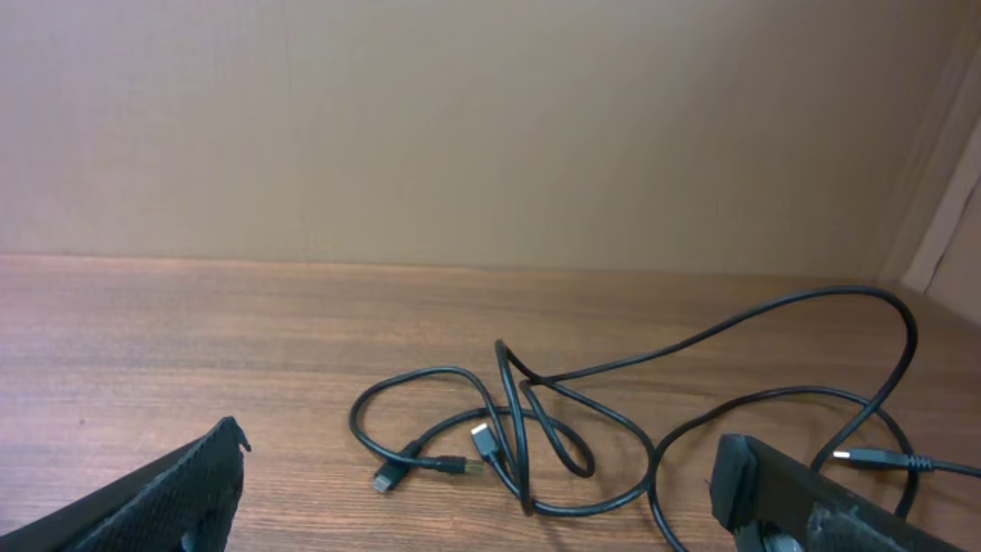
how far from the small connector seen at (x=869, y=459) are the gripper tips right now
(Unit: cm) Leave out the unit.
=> 37
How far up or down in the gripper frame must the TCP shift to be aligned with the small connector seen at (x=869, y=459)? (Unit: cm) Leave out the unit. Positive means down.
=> 19
